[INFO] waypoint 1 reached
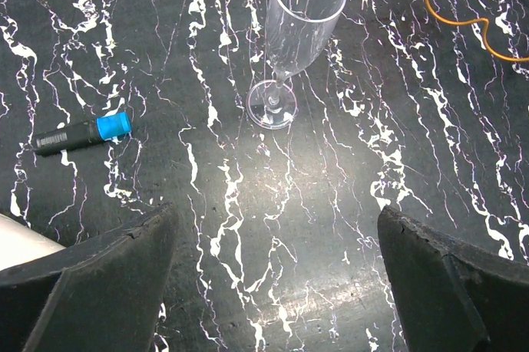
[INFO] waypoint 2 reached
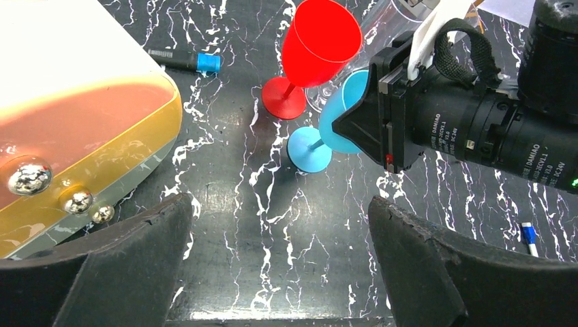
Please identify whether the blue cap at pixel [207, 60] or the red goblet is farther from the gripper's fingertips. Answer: the blue cap
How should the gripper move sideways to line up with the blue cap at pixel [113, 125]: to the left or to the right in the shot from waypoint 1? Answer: left
